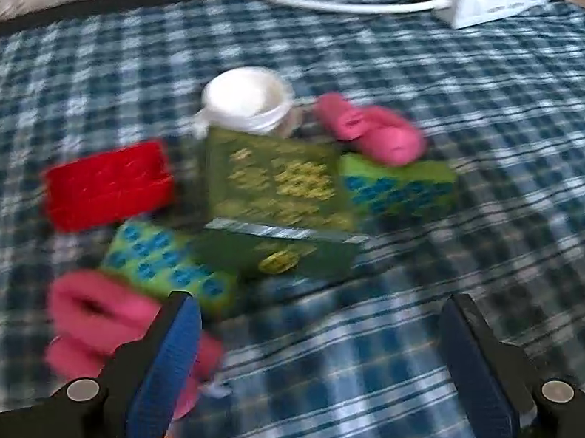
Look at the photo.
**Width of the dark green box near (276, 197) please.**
~2.5 inches

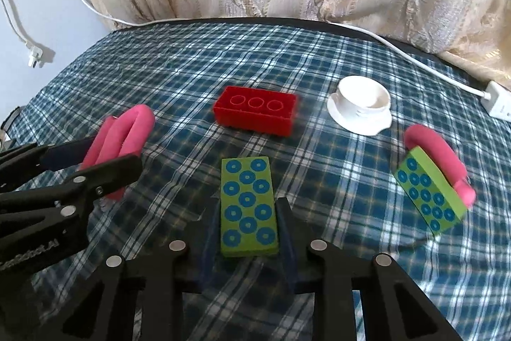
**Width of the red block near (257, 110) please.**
~1.4 inches

